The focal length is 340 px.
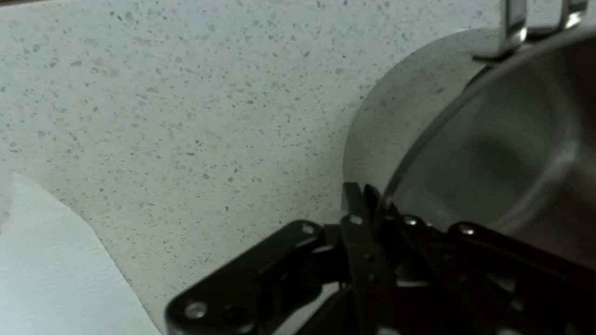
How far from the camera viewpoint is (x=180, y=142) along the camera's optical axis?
0.713 feet

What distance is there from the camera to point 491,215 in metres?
0.216

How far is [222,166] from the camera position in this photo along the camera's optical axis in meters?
0.226

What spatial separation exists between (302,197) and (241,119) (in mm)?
69

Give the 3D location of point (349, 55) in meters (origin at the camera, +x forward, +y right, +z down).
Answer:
(0.205, 0.030, -0.068)

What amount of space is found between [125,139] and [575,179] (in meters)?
0.271

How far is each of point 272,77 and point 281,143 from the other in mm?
43

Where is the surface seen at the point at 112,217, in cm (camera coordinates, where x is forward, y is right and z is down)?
(23.5, -12.9, 3.3)

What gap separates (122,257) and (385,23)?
23.8 centimetres

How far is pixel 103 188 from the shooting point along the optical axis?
22.6 cm

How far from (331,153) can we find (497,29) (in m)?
0.126

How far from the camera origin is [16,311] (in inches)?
9.92

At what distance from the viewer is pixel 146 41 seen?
0.193 meters

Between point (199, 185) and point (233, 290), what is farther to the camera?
point (199, 185)

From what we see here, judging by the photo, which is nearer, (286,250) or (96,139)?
(286,250)

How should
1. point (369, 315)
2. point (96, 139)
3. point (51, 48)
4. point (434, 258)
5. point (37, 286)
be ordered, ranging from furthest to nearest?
1. point (37, 286)
2. point (96, 139)
3. point (51, 48)
4. point (434, 258)
5. point (369, 315)

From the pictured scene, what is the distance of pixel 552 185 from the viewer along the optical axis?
8.11 inches

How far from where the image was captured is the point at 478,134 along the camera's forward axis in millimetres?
193

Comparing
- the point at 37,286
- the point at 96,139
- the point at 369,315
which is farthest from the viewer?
the point at 37,286

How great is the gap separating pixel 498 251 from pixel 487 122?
0.105 meters

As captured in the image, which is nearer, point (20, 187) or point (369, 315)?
point (369, 315)

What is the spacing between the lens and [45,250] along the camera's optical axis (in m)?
0.238

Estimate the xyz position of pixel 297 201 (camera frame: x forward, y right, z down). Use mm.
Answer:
(242, -2, 23)
